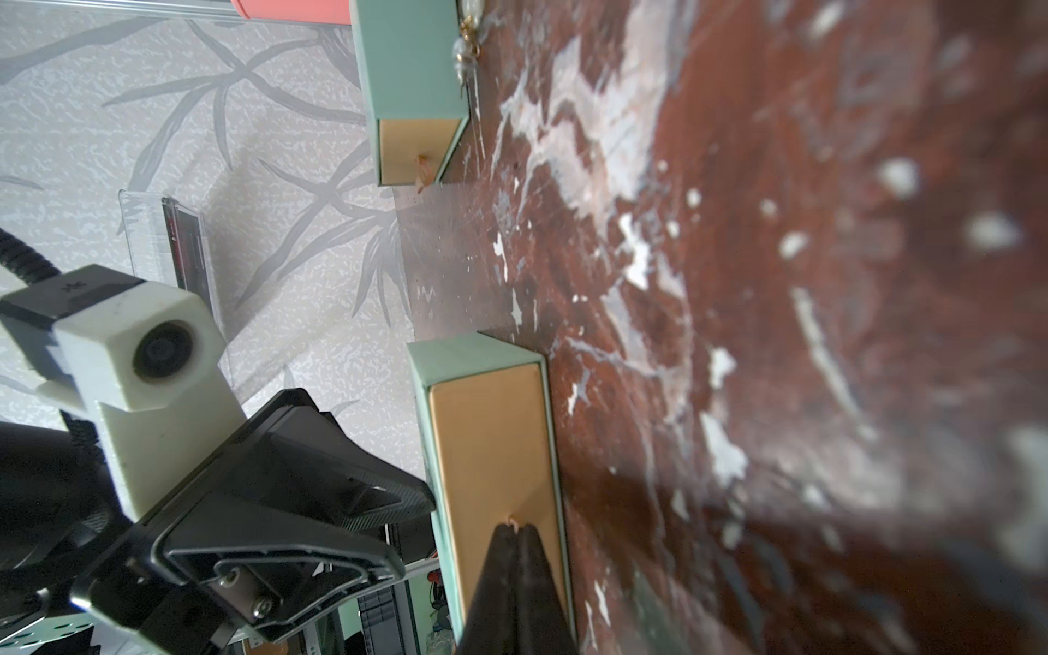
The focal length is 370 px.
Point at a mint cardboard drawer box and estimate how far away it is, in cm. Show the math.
Pixel: (405, 33)
Edges: (363, 94), (457, 82)
Size in pixels = √((457 - 363)² + (94 - 82)²) = 95 px
True size ≈ 3.4 cm
Distance from the camera = focal length × true size / size in pixels = 370 × 3.4 / 95 = 13.2 cm
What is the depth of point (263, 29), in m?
0.653
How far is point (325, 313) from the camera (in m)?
0.722
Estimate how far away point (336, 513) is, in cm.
18.4
